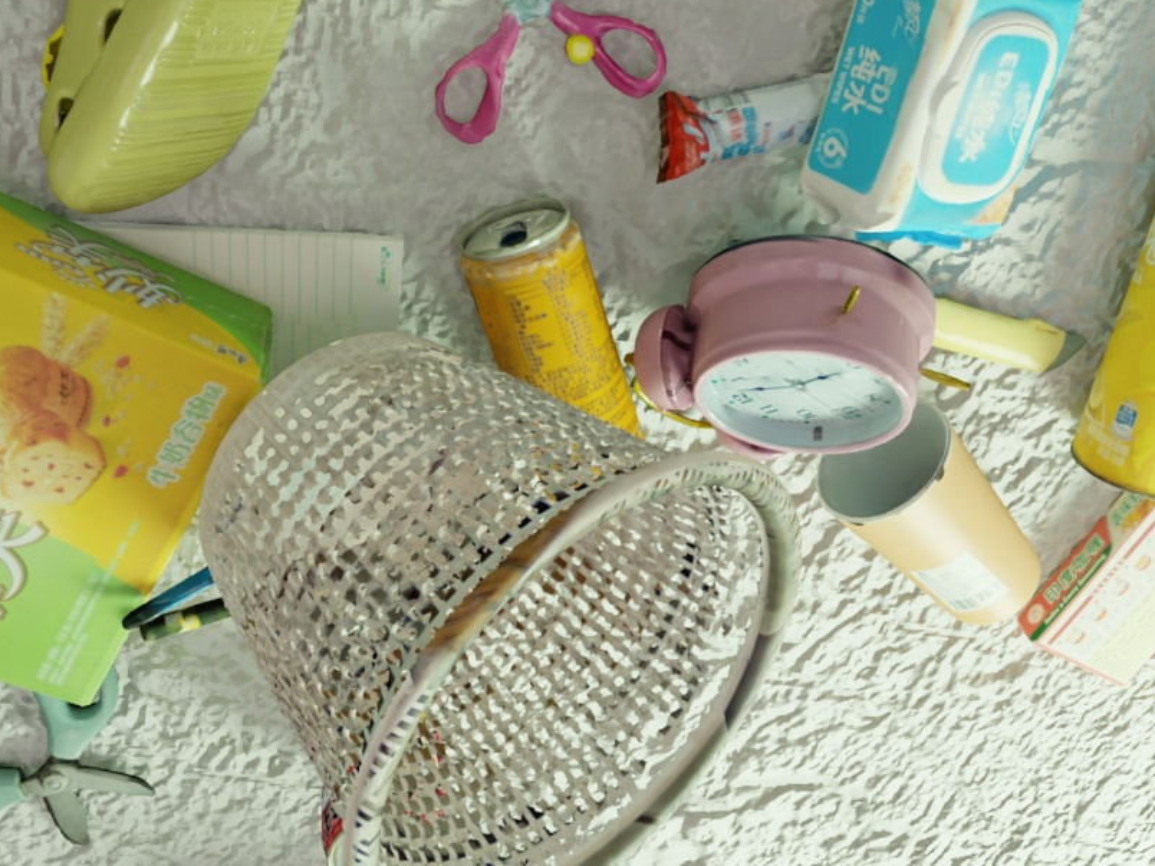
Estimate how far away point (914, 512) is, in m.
0.665
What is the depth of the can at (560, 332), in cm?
63.7
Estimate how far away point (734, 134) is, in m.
0.604
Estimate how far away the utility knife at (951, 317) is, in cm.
67.5
